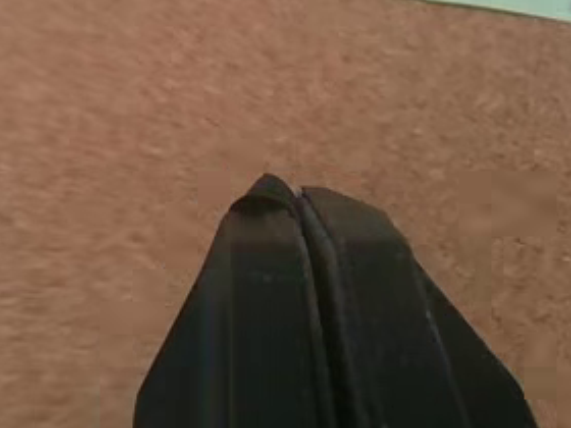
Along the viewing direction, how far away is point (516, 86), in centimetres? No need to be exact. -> It's roughly 18 centimetres from the lens.
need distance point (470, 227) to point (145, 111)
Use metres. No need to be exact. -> Just about 0.07 metres.
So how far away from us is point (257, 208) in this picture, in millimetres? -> Around 93 millimetres.
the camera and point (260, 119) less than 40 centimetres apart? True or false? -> true
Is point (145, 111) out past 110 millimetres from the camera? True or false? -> true
